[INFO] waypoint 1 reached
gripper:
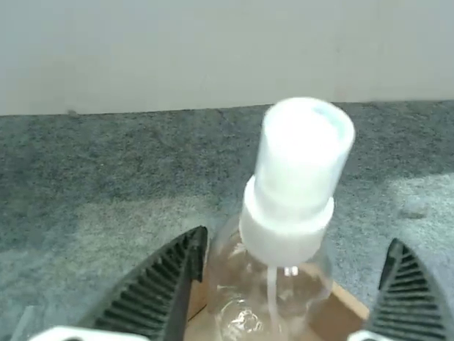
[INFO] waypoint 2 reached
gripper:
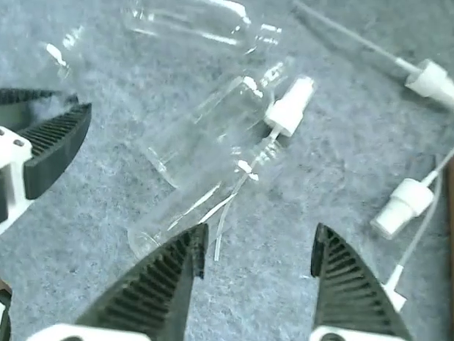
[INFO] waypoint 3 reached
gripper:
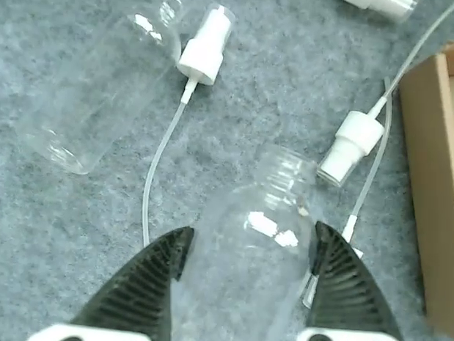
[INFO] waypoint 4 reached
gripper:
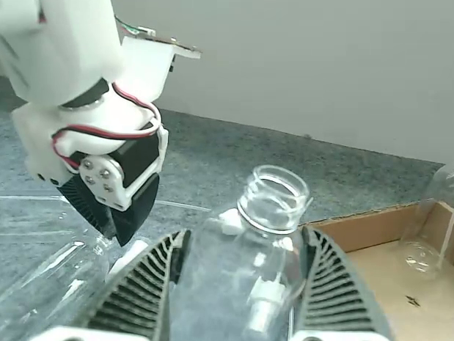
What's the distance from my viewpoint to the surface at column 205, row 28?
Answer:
Close to 0.434m.
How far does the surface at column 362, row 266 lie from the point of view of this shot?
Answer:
Approximately 0.277m.
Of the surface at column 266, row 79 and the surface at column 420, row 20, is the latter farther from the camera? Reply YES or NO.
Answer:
NO
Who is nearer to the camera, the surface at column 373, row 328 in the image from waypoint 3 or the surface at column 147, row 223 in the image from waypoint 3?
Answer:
The surface at column 373, row 328 in the image from waypoint 3, by the look of it.
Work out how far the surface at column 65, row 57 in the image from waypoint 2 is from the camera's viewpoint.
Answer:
0.264m, roughly.
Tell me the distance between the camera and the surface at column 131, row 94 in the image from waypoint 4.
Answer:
Somewhere near 0.177m.
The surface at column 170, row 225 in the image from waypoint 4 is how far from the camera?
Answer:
The surface at column 170, row 225 in the image from waypoint 4 sits about 0.306m away.
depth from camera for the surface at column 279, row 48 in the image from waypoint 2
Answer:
That's 0.262m.
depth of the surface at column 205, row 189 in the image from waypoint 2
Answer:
It's about 0.243m away.
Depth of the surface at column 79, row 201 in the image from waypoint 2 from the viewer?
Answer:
Looks like 0.242m.
